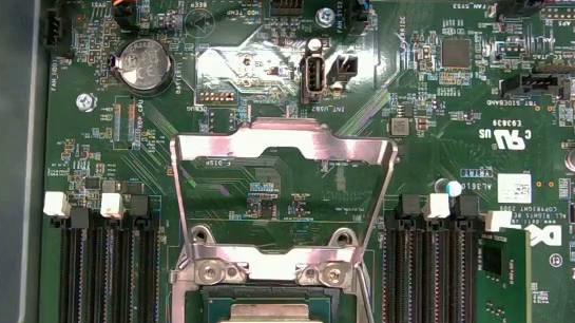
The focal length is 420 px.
Prompt: How much is the width of the white rectangular sticker?
Response: Approx. 13 mm.

Prompt: How far away from the viewer does the white rectangular sticker sit?
Response: Approx. 161 mm.

